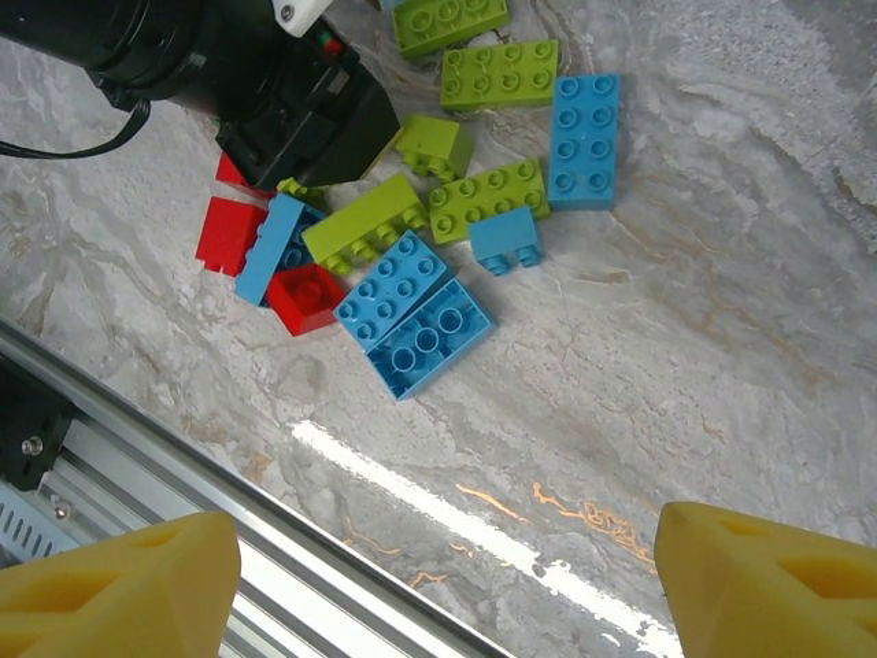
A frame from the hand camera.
1. How wide must the gripper open to fit around the lime brick at (515, 74)?
about 1.3 inches
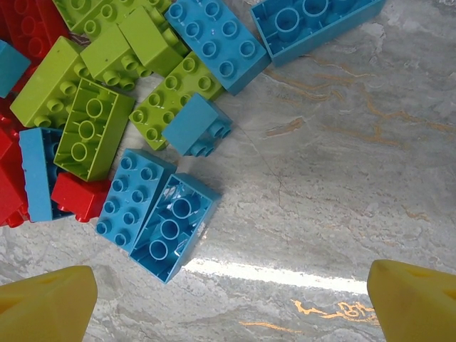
2. How wide must the gripper open to fit around the light blue lego at (141, 176)?
about 1.2 inches
